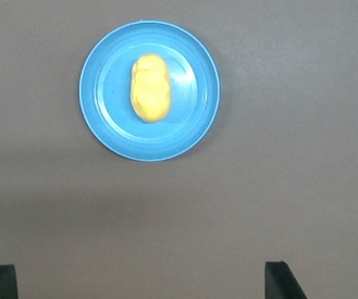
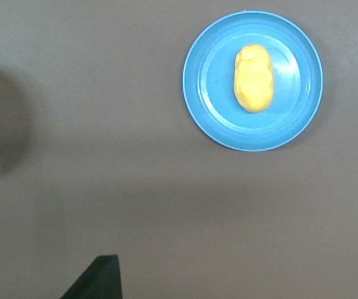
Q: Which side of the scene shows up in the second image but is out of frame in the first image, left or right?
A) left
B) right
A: A)
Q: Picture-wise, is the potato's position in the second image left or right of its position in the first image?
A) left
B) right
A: B)
